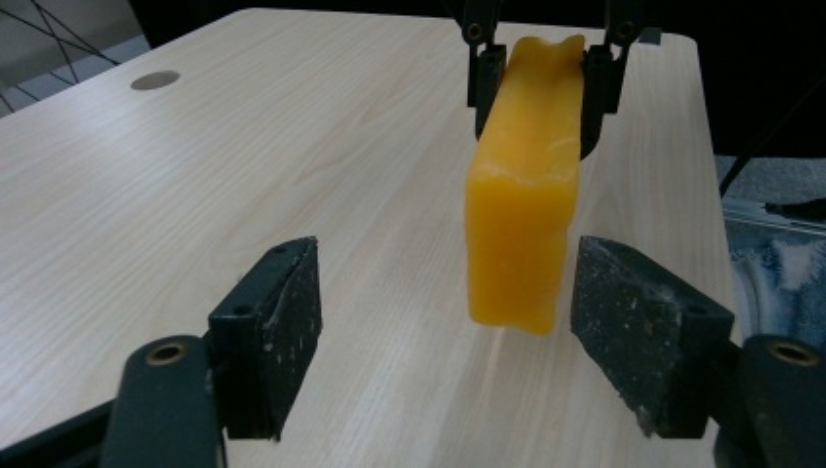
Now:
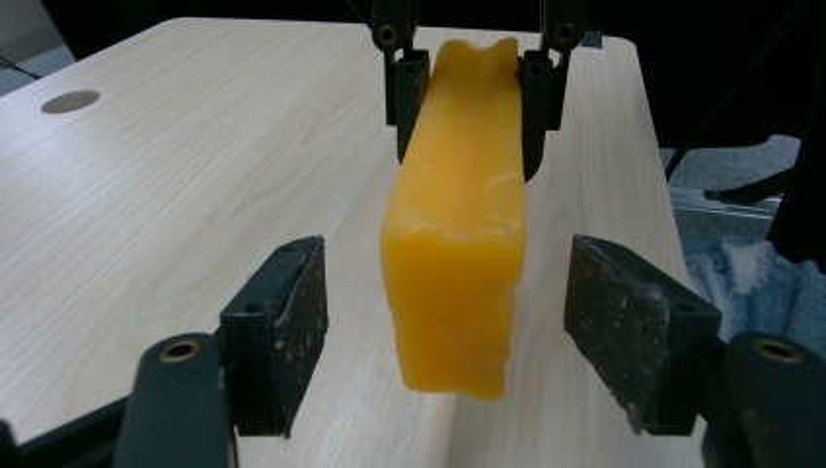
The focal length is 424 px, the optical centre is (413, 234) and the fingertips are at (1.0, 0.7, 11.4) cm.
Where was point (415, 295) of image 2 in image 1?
[488, 230]
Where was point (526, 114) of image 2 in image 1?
[587, 98]
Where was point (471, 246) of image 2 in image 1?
[535, 188]
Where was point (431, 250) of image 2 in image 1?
[504, 190]
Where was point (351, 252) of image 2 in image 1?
[403, 220]
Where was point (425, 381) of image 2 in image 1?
[488, 313]
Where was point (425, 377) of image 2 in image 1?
[489, 309]
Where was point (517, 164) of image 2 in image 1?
[576, 133]
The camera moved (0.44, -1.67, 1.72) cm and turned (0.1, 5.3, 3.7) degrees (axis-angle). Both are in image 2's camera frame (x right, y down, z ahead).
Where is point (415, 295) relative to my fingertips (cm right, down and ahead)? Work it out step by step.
In image 1: (488, 230)
Lens distortion: small
Corrected for the turn = (488, 230) rotated by (-0.1, -5.3, -3.7) degrees = (448, 227)
Shift in y = 227 − 295 = -68 px
Pixels from centre = 227 − 234 = -7 px
Depth = (focal length × move down − pixels from centre × move ahead) ÷ shift = (424 × (-1.67) − (-7) × 1.72) ÷ (-68) = (-708.08 − (-12.04)) ÷ (-68) = -696.04 ÷ (-68) = 10.2 cm
Right of the camera = (x − centre x) × depth ÷ focal length = (415 − 413) × 10.2 ÷ 424 = 0.0 cm
Down from the camera = (y − centre y) × depth ÷ focal length = (295 − 234) × 10.2 ÷ 424 = 1.5 cm
From the fingertips = (right, down, depth) − fingertips = (0.0, 1.5, 10.2) − (1.0, 0.7, 11.4) = (-1.0, 0.8, -1.2) cm
Is that point where the fingertips would close? yes
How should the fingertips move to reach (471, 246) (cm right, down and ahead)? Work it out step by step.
In image 1: (535, 188)
Lens distortion: small
Corrected for the turn = (535, 188) rotated by (-0.1, -5.3, -3.7) degrees = (490, 183)
Shift in y = 183 − 246 = -63 px
Pixels from centre = 183 − 234 = -51 px
Depth = (focal length × move down − pixels from centre × move ahead) ÷ shift = (424 × (-1.67) − (-51) × 1.72) ÷ (-63) = (-708.08 − (-87.72)) ÷ (-63) = -620.36 ÷ (-63) = 9.8 cm
Right of the camera = (x − centre x) × depth ÷ focal length = (471 − 413) × 9.8 ÷ 424 = 1.3 cm
Down from the camera = (y − centre y) × depth ÷ focal length = (246 − 234) × 9.8 ÷ 424 = 0.3 cm
From the fingertips = (right, down, depth) − fingertips = (1.3, 0.3, 9.8) − (1.0, 0.7, 11.4) = (0.3, -0.4, -1.6) cm
Is that point where the fingertips would close? yes
